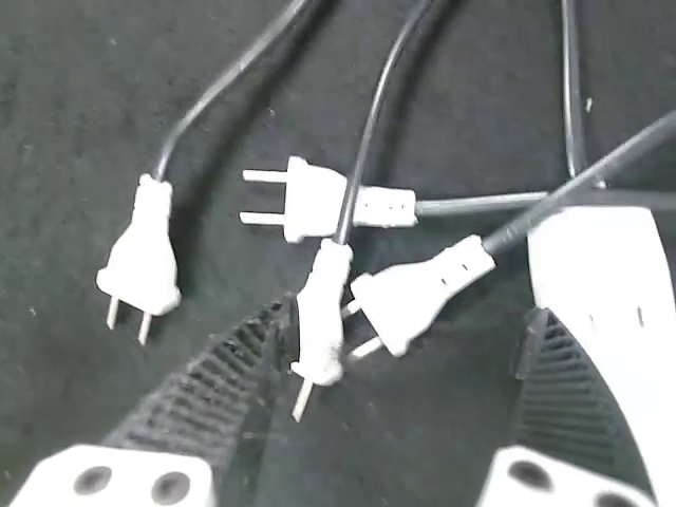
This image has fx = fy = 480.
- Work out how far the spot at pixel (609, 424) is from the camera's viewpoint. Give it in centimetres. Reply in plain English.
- The distance between the lens and the spot at pixel (609, 424) is 8.6 centimetres.
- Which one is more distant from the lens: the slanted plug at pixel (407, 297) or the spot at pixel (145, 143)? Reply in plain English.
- Of the slanted plug at pixel (407, 297) and the spot at pixel (145, 143), the more distant from the viewpoint is the spot at pixel (145, 143).
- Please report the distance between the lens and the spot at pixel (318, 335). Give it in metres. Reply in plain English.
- Measured from the camera, the spot at pixel (318, 335) is 0.141 metres away.
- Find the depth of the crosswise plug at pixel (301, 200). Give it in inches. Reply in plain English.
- From the lens, the crosswise plug at pixel (301, 200) is about 5.6 inches away.
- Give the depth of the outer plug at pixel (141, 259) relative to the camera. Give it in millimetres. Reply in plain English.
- The distance between the lens and the outer plug at pixel (141, 259) is 148 millimetres.
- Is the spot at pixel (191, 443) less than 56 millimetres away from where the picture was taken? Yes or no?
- no
